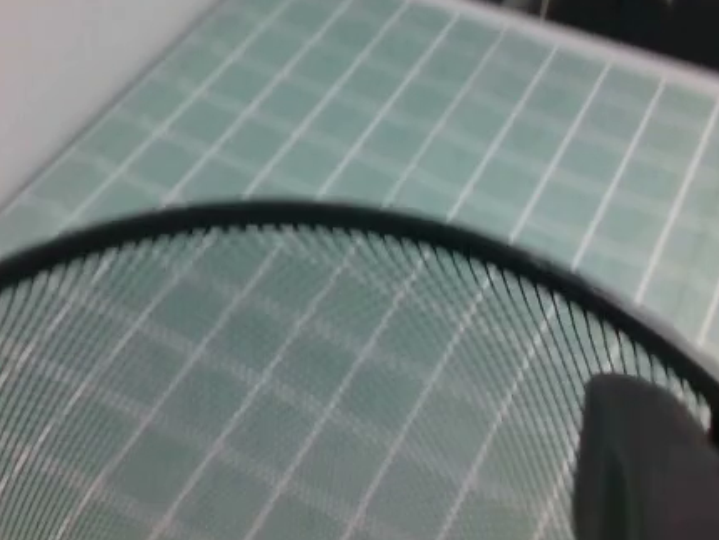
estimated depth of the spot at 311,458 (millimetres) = 514
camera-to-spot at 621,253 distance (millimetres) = 617
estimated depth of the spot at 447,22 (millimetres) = 747
